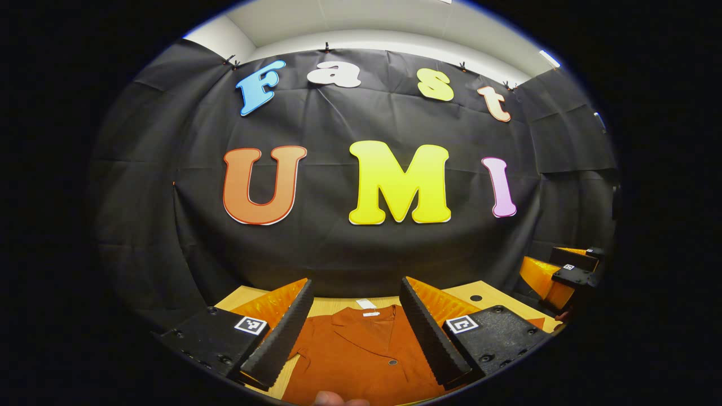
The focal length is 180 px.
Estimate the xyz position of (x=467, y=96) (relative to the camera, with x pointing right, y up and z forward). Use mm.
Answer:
(510, 590, 579)

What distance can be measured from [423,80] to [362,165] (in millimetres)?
560

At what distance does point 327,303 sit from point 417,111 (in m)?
0.88

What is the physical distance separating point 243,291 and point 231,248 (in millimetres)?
228

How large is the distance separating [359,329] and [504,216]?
72.2 cm

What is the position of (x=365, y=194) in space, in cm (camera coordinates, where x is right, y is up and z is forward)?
(1.9, 4.2, 55.2)

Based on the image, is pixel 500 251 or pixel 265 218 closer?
pixel 265 218

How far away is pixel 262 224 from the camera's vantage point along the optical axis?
20.78 inches

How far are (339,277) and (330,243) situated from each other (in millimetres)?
145

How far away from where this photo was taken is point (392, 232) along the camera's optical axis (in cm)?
54.8

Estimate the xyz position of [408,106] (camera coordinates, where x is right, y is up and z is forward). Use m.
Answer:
(0.184, 0.433, 0.571)

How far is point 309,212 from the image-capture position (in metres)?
0.54

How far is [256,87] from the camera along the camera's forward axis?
0.54 meters

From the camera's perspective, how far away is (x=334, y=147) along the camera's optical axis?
0.56m

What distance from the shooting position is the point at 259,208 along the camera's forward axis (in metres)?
0.53

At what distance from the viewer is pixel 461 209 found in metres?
0.56

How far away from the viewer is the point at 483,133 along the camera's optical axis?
22.69 inches

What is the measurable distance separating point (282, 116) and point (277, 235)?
0.49m

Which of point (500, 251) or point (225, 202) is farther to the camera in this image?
point (500, 251)

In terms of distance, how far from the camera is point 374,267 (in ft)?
1.83
